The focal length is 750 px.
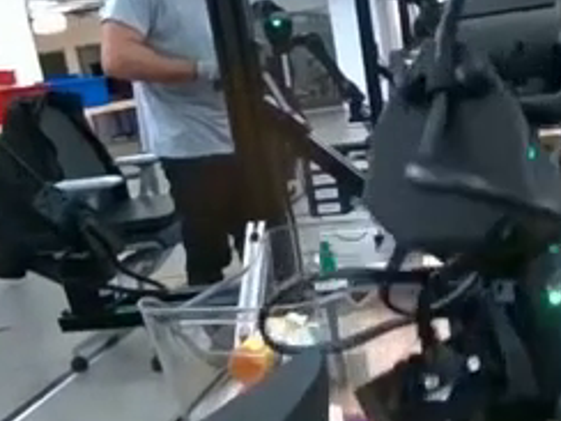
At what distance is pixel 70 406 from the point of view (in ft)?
9.267

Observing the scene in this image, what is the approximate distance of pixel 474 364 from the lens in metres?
0.286

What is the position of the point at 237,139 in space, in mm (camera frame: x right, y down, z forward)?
(-40, -74, 811)

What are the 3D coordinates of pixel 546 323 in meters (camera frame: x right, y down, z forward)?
(0.106, 0.045, 0.284)

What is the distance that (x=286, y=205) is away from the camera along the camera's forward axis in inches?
32.11

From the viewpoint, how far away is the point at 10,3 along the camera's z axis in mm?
5291

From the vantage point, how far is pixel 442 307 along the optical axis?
286 mm

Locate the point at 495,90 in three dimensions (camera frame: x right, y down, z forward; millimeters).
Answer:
(80, -44, 271)

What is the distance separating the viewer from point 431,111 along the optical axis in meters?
0.274

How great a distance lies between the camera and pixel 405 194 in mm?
270

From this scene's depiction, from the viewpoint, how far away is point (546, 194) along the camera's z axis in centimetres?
26.2

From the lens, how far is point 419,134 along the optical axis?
0.275 m
